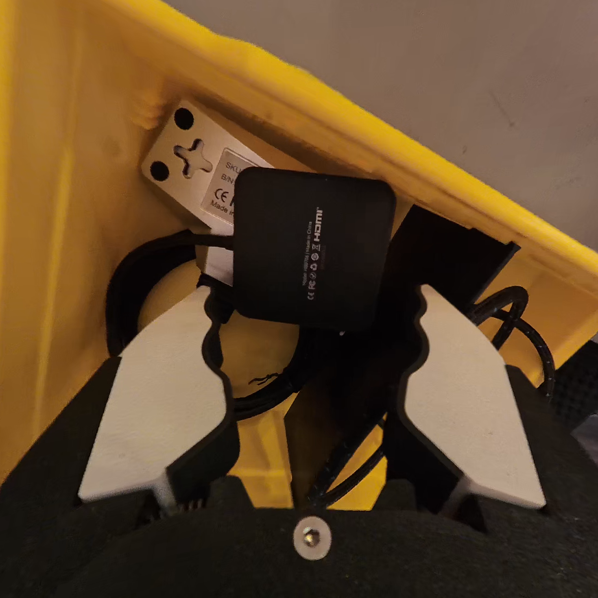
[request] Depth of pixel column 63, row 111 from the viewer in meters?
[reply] about 0.07 m
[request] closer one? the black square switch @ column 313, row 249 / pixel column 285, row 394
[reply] the black square switch @ column 313, row 249
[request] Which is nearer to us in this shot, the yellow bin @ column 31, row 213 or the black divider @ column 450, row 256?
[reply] the yellow bin
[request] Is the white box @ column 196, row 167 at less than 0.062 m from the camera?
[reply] no
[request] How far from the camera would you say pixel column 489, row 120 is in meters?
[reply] about 0.17 m
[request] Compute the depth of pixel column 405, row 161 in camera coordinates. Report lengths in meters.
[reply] about 0.07 m
